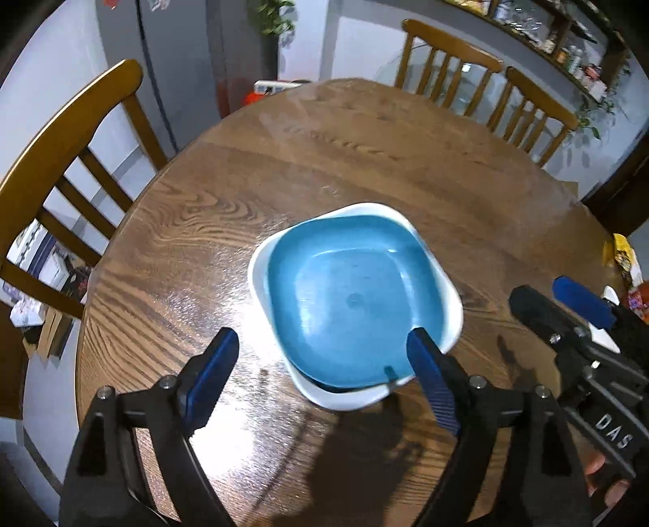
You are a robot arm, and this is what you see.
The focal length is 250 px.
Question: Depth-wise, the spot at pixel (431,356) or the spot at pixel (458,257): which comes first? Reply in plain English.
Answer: When the spot at pixel (431,356) and the spot at pixel (458,257) are compared by distance to the camera, the closer is the spot at pixel (431,356).

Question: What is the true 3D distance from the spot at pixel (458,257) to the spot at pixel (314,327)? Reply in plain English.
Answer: The distance from the spot at pixel (458,257) to the spot at pixel (314,327) is 16.7 cm.

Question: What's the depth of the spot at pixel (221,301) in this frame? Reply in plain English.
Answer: The camera's distance to the spot at pixel (221,301) comes out to 19.1 cm.

